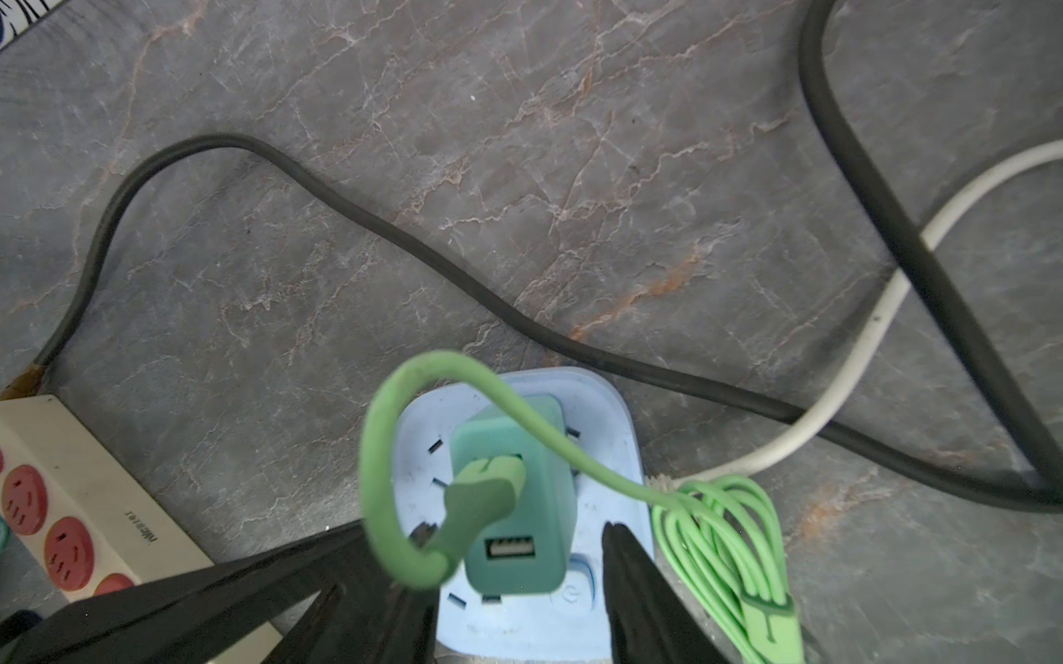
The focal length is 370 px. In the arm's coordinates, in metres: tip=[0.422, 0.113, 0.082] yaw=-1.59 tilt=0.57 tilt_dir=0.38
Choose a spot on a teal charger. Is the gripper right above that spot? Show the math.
Teal charger: pixel (552, 505)
Where the gripper would land: (522, 542)
Gap right in the image ~ 0.009 m
Gap up in the image ~ 0.011 m
Image right, in the arm's axes = (cos(yaw), sin(yaw)) = (cos(-1.59), sin(-1.59)) = (-0.019, -1.000)
Image up, in the arm's axes = (-sin(yaw), cos(yaw)) = (1.000, -0.019)
Move = gap right * image right + gap up * image up = 0.009 * (-0.019, -1.000) + 0.011 * (1.000, -0.019) = (0.011, -0.009) m
New position = tip + move = (0.422, 0.113) + (0.011, -0.009) = (0.433, 0.104) m
Length of the move = sqrt(0.011**2 + (-0.009)**2) = 0.014 m
Lined up (within 0.02 m)? 0.014 < 0.02, so yes
